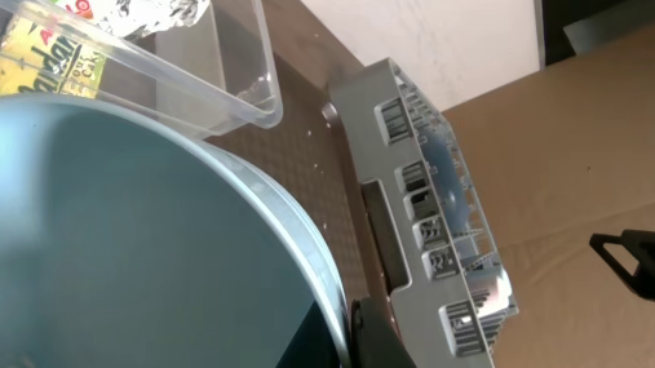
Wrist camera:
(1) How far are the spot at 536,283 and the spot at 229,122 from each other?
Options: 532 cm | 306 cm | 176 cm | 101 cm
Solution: 101 cm
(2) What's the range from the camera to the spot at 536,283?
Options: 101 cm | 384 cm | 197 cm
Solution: 101 cm
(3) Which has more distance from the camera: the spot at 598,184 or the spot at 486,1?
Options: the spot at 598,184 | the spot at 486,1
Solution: the spot at 598,184
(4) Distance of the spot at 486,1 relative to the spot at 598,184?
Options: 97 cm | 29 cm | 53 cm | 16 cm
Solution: 53 cm
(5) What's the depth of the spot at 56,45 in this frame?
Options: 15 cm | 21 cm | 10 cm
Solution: 15 cm
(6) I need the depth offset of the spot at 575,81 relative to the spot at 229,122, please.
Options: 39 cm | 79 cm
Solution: 79 cm
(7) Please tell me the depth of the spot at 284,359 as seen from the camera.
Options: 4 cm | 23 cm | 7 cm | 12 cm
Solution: 7 cm
